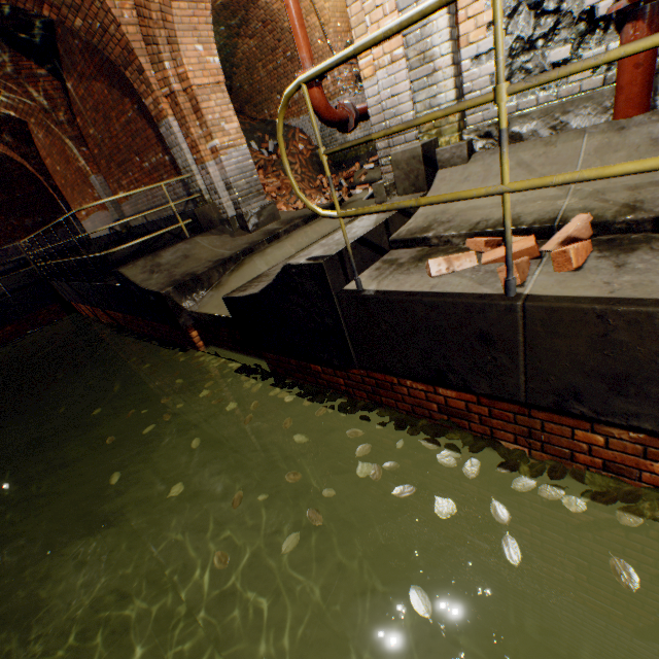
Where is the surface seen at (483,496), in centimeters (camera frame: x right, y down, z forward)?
(133, 144, 284)

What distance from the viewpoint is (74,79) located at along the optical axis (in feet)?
24.6

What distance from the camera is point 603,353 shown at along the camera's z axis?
1.56 meters

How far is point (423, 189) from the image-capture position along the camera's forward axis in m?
3.40

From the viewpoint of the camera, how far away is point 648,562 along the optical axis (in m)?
2.15

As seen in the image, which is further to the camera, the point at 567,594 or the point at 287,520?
the point at 287,520

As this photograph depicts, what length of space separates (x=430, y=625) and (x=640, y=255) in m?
4.89

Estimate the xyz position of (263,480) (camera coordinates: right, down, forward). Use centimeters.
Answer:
(-136, 309, 675)

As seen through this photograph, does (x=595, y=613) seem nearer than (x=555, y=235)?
No

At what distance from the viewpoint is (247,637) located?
5.12 m

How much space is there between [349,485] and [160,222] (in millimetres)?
7855

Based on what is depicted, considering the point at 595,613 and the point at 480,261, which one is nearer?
the point at 480,261

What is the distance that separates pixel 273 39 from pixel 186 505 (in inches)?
476

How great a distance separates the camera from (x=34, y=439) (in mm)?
10859

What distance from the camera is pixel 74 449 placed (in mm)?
10727

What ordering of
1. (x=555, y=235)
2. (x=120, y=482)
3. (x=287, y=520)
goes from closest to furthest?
1. (x=555, y=235)
2. (x=287, y=520)
3. (x=120, y=482)

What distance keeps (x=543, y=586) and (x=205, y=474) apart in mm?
6974

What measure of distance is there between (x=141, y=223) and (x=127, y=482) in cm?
722

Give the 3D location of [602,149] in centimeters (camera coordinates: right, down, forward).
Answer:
(211, -139, 254)

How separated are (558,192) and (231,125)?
5.71 m

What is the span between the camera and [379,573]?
484 cm

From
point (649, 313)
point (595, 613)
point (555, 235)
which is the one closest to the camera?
point (649, 313)

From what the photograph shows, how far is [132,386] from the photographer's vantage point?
12.0 metres
